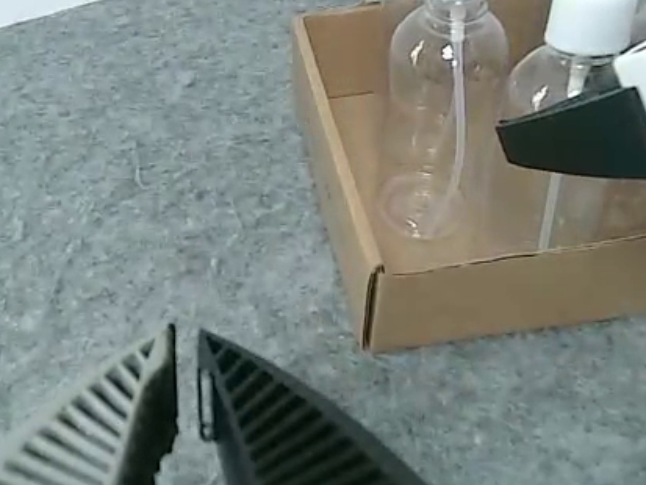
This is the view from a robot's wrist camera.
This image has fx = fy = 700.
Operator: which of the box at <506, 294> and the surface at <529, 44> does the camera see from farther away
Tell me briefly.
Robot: The surface at <529, 44>, it's more distant.
